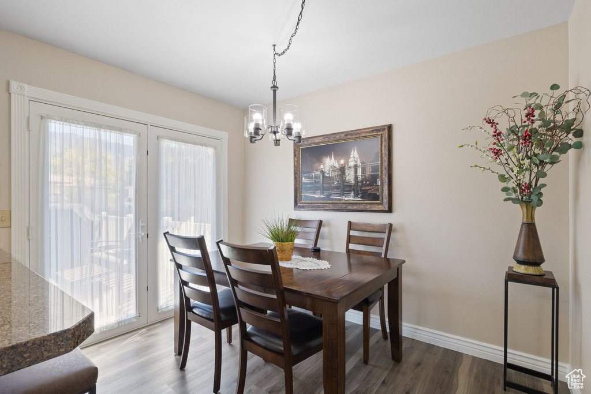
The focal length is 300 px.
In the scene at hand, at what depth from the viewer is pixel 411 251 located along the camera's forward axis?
273 centimetres

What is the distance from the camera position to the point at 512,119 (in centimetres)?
222

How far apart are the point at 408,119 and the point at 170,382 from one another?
2.84 metres

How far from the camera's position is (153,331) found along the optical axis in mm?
2846

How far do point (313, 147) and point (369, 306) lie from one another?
1.82 meters

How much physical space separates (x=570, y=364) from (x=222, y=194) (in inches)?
138

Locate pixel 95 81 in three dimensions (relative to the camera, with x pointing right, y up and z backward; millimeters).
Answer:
(-1783, 1034, -2650)

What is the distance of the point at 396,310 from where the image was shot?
226 centimetres

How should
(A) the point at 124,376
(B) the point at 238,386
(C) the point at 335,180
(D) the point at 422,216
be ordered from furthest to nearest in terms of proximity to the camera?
(C) the point at 335,180, (D) the point at 422,216, (A) the point at 124,376, (B) the point at 238,386

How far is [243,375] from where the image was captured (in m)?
1.79

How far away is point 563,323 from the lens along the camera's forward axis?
2072mm

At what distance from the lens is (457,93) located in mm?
2500

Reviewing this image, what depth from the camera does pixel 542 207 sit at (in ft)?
7.06

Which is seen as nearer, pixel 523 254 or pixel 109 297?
pixel 523 254

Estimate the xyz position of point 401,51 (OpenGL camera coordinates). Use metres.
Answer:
(0.90, 1.24, -2.52)

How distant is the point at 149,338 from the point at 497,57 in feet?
12.4

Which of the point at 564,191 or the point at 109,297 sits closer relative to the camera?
the point at 564,191

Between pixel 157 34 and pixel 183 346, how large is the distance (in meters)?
2.41

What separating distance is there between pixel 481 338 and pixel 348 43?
2.62 metres

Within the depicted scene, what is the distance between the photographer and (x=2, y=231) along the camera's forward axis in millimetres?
2178

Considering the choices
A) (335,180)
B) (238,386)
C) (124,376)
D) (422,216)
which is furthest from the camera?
(335,180)

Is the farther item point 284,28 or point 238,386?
point 284,28

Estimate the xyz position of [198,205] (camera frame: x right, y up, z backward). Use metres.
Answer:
(-1.14, -0.09, -3.48)
